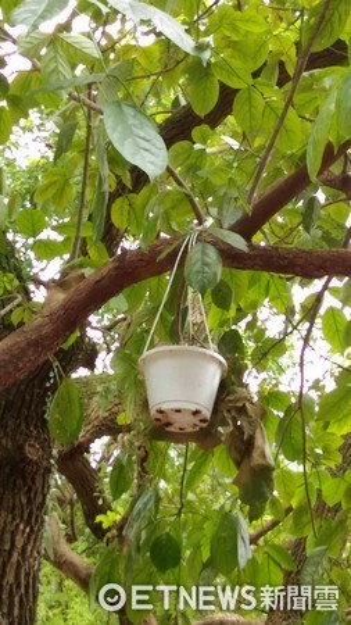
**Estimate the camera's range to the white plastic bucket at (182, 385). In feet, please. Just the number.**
8.7

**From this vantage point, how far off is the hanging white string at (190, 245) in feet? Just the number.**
9.0

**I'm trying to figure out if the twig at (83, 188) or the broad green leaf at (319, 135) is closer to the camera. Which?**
broad green leaf

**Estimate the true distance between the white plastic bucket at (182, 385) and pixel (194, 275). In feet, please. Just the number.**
0.7

